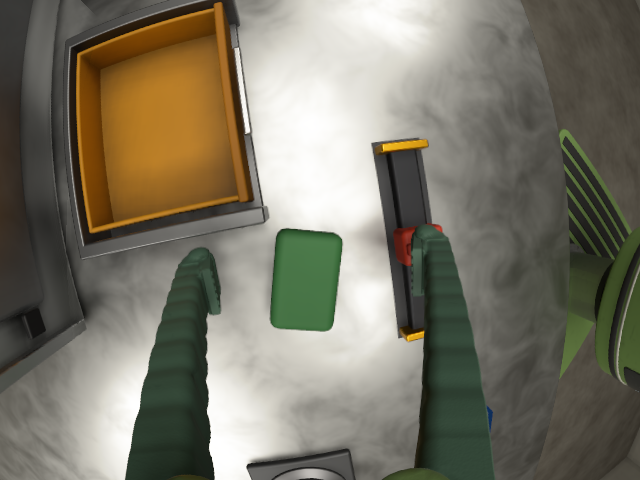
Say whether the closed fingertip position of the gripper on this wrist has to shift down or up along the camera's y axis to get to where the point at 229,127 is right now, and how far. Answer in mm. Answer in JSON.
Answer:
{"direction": "up", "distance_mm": 94}

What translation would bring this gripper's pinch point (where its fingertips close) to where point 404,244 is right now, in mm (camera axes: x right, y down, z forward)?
(74, -12, 24)

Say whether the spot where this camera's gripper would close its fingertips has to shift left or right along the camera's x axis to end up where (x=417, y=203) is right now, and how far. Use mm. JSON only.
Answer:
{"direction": "right", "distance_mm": 90}

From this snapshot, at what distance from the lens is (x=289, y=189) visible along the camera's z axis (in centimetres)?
27.2

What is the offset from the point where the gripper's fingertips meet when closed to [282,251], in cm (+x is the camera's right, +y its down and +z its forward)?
(-2.5, -0.7, 1.9)

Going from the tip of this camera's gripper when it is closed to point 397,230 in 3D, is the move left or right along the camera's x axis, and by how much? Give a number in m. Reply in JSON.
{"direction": "right", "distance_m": 0.071}

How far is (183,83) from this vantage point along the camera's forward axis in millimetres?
238

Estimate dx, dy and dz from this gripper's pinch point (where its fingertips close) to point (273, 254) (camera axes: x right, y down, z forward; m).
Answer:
(-0.035, -0.004, 0.044)

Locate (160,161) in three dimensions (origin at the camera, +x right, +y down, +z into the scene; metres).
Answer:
(-0.134, -0.066, 0.244)

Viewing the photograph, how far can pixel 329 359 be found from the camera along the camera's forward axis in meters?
0.295

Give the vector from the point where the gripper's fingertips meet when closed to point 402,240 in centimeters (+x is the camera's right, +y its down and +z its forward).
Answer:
(7.2, -1.6, 2.5)

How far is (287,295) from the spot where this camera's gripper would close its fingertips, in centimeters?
4.3

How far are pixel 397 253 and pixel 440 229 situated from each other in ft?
0.142

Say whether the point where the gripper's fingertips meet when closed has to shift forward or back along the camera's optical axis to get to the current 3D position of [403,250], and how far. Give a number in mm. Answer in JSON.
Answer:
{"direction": "forward", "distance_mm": 26}

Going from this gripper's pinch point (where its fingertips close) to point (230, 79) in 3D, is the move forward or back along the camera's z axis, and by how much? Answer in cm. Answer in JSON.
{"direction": "back", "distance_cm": 2.8}

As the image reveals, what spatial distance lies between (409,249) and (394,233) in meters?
0.029

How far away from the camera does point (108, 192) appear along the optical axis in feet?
0.787

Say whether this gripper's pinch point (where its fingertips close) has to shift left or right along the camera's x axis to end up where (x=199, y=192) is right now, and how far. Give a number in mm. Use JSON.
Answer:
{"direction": "left", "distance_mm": 94}

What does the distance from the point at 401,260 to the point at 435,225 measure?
0.136ft

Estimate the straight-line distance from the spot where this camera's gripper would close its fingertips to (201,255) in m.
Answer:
0.080
